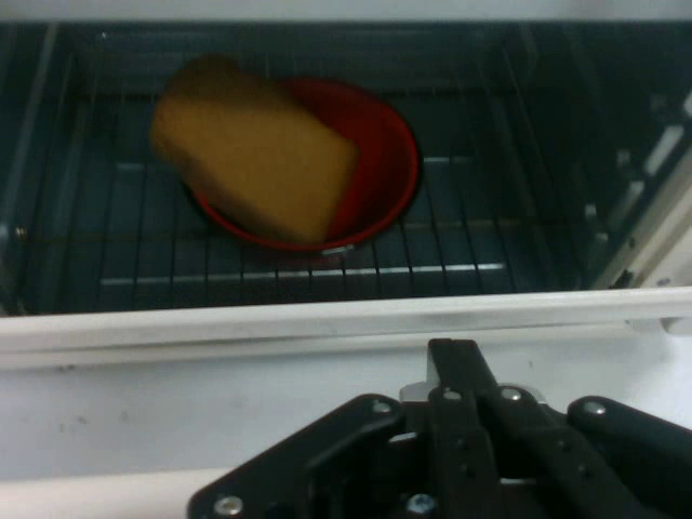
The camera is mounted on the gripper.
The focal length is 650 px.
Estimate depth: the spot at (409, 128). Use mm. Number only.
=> 445
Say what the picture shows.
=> A yellow-brown, bread-like piece rests in a red bowl on a wire rack inside a dark compartment, with a black gripper in front.
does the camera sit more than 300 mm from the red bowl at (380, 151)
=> yes
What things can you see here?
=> A red bowl, a yellow-brown item that looks like a slice of bread, a wire rack, a pale frame and a black gripper.
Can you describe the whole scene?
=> The view looks into a dark, oven-like compartment with a wire rack, where a red bowl holds a yellow-brown piece resembling bread. A white or pale frame runs along the front of the compartment. A black gripper with visible screws reaches in from the bottom of the picture.
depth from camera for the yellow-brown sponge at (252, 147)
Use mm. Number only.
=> 419
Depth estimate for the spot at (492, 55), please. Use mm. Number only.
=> 576
